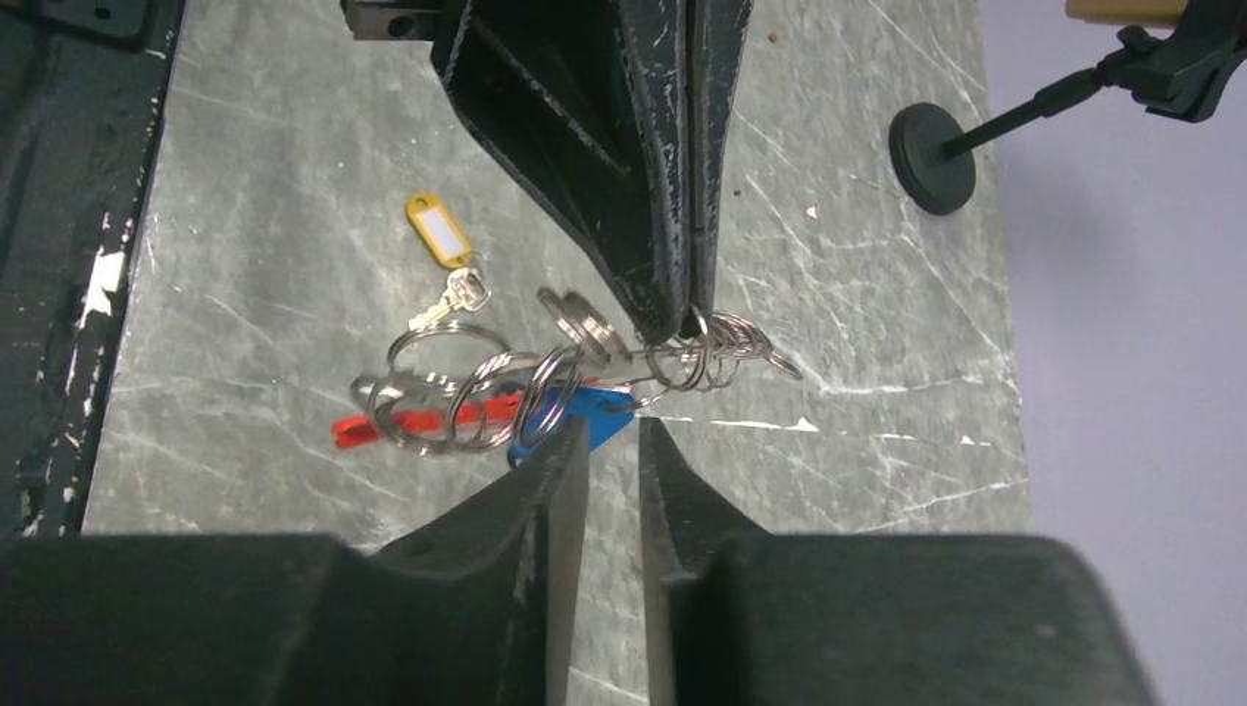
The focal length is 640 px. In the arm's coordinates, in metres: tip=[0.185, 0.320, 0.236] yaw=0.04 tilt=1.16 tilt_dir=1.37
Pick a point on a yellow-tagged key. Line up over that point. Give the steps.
Yellow-tagged key: pixel (430, 216)
Going straight down, the gripper lands at: (424, 466)
Gap right in the image: about -0.008 m
Gap up in the image: about 0.141 m
Image right, in the arm's axes = (cos(yaw), sin(yaw)) = (cos(0.04), sin(0.04)) = (0.999, 0.040)
Image up, in the arm's axes = (-sin(yaw), cos(yaw)) = (-0.040, 0.999)
Move = gap right * image right + gap up * image up = -0.008 * (0.999, 0.040) + 0.141 * (-0.040, 0.999) = (-0.014, 0.141) m
New position = tip + move = (0.185, 0.320) + (-0.014, 0.141) = (0.171, 0.461) m
Distance to move = sqrt((-0.014)^2 + 0.141^2) = 0.142 m
Lined up already (within 0.02 m)? 0.142 >= 0.02, so no
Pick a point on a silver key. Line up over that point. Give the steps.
Silver key: pixel (465, 294)
Going straight down, the gripper lands at: (424, 466)
Gap right in the image: about 0.016 m
Gap up in the image: about 0.098 m
Image right, in the arm's axes = (cos(yaw), sin(yaw)) = (cos(0.04), sin(0.04)) = (0.999, 0.040)
Image up, in the arm's axes = (-sin(yaw), cos(yaw)) = (-0.040, 0.999)
Move = gap right * image right + gap up * image up = 0.016 * (0.999, 0.040) + 0.098 * (-0.040, 0.999) = (0.012, 0.099) m
New position = tip + move = (0.185, 0.320) + (0.012, 0.099) = (0.197, 0.419) m
Distance to move = sqrt(0.012^2 + 0.099^2) = 0.100 m
Lined up already (within 0.02 m)? 0.100 >= 0.02, so no
